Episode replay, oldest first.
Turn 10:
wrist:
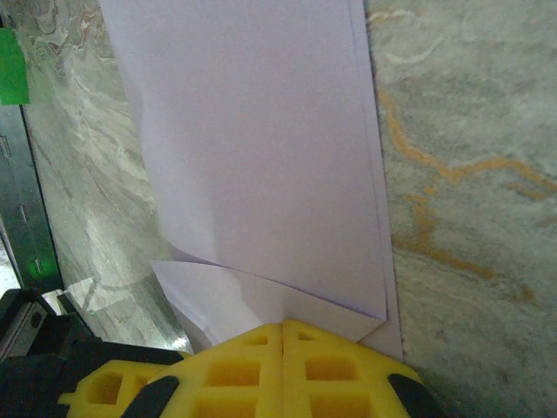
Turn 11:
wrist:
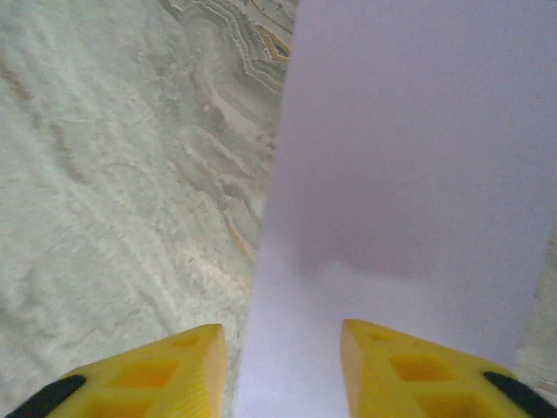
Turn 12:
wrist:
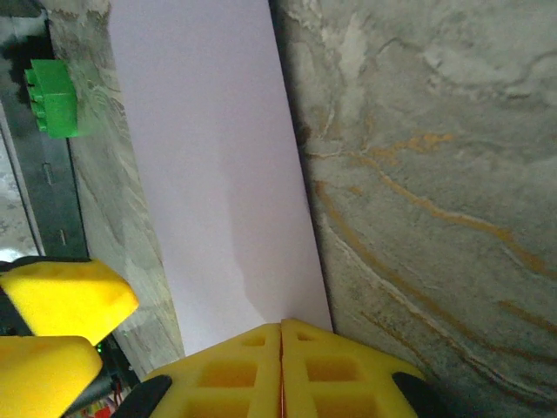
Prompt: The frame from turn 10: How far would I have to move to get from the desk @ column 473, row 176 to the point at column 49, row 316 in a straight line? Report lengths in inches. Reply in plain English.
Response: Roughly 6.7 in in a straight line.

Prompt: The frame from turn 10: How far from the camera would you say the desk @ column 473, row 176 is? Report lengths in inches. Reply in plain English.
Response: Depth: 1.9 in.

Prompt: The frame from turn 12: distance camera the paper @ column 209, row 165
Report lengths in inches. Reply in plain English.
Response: Around 4.3 in.

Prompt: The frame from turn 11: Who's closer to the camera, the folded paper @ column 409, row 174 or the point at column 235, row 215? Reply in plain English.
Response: It looks like the folded paper @ column 409, row 174 is nearer.

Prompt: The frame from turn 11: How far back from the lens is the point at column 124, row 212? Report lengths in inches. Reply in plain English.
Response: 6.4 in, roughly.

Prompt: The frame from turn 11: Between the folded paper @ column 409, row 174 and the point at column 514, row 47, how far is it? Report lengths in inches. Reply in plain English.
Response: Best guess: 2.1 in.

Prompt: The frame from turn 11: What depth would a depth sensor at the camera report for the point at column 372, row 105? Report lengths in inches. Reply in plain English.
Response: I'd estimate 5.1 in.

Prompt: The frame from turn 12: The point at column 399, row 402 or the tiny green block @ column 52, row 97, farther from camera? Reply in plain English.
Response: Looks like the tiny green block @ column 52, row 97.

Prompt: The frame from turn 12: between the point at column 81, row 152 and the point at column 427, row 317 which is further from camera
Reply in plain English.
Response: The point at column 81, row 152 is the farther one.

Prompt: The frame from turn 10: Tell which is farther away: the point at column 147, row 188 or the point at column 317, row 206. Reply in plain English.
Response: Farther: the point at column 147, row 188

